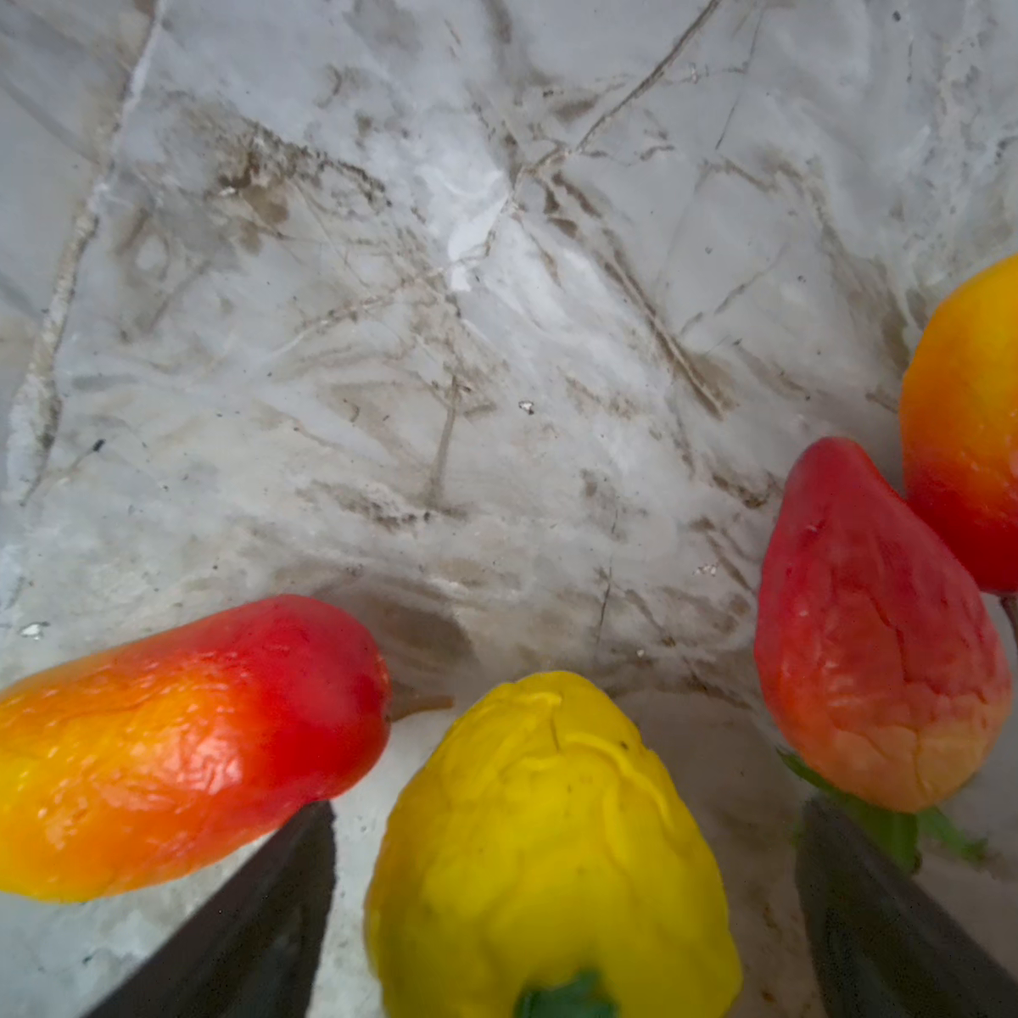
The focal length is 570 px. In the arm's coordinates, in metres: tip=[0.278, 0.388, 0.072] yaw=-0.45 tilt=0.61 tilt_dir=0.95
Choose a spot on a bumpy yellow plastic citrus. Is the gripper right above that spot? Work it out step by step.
Bumpy yellow plastic citrus: at (540, 846)
Spot straight below the gripper: (563, 828)
Gap right in the picture: about -0.005 m
Gap up in the picture: about 0.001 m
Picture right, in the arm's axes = (cos(yaw), sin(yaw)) = (cos(-0.45), sin(-0.45)) = (0.900, -0.435)
Picture up, in the arm's axes = (-sin(yaw), cos(yaw)) = (0.435, 0.900)
Move = gap right * picture right + gap up * picture up = -0.005 * (0.900, -0.435) + 0.001 * (0.435, 0.900) = (-0.004, 0.003) m
Target = tip + move = (0.278, 0.388) + (-0.004, 0.003) = (0.274, 0.391) m
Distance to move = sqrt((-0.004)^2 + 0.003^2) = 0.005 m
Lined up (within 0.02 m)? 0.005 < 0.02, so yes
